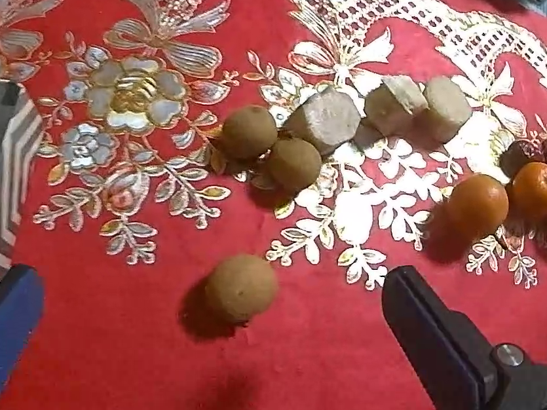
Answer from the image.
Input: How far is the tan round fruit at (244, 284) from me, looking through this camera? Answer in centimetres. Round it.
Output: 14
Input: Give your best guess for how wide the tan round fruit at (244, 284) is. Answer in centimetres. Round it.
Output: 3
